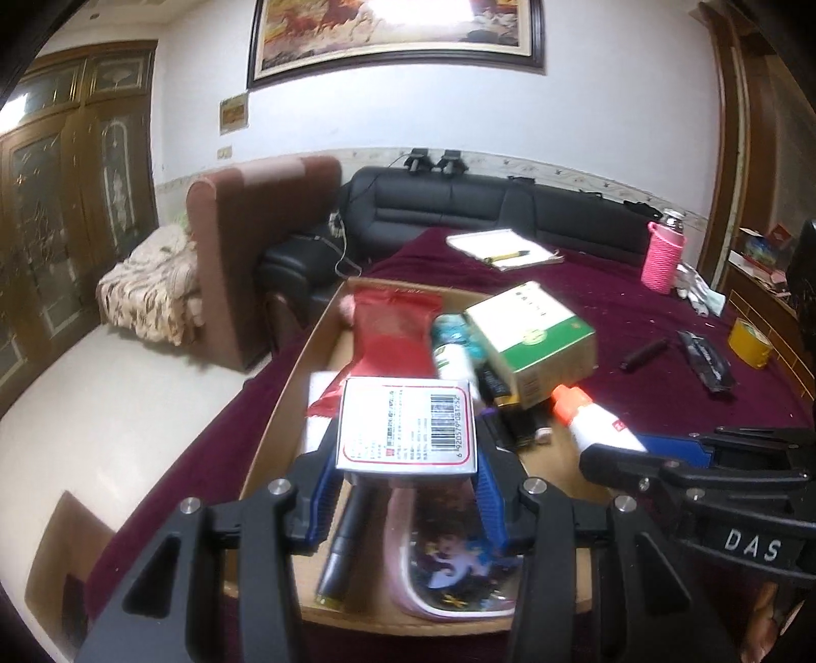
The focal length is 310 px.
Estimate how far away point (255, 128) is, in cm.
162.7
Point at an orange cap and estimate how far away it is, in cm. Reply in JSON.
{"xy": [571, 404], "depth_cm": 14.4}
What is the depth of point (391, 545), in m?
0.12
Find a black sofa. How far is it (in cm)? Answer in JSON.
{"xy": [459, 204], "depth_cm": 140.2}
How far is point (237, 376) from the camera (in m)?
1.37
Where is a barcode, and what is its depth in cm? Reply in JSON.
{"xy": [443, 423], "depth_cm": 10.0}
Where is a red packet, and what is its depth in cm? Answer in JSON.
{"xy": [393, 332], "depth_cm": 22.1}
